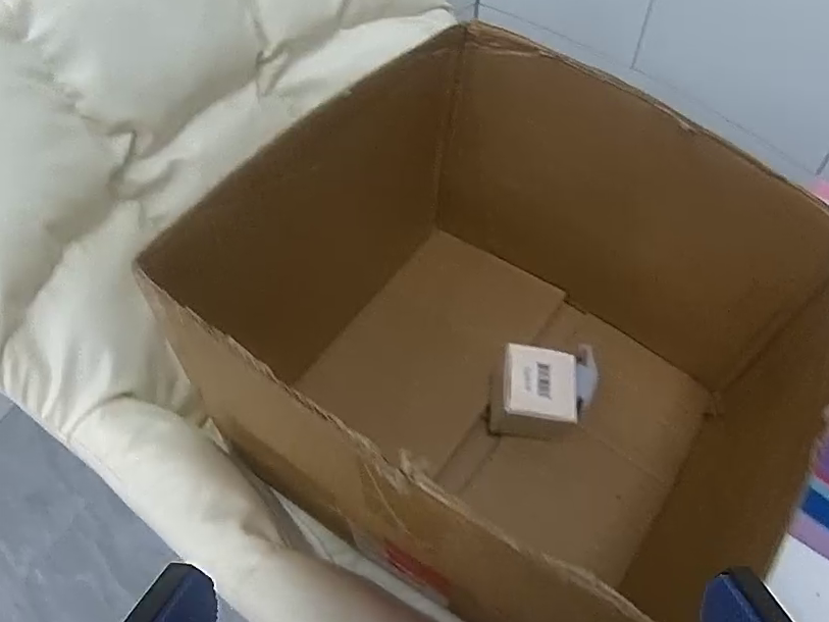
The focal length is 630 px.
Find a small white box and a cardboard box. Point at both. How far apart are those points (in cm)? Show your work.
Small white box: pixel (531, 398), depth ≈ 42.4 cm
Cardboard box: pixel (486, 191), depth ≈ 47.7 cm
Difference across the image ≈ 16.6 cm
Depth difference = 47.7 − 42.4 = 5.3 cm
Total distance = √(difference across the image² + depth difference²) = √(16.6² + 5.3²) = 17.4 cm
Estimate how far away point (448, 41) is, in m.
0.358
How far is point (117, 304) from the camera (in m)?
0.368
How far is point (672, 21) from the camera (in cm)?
107.2
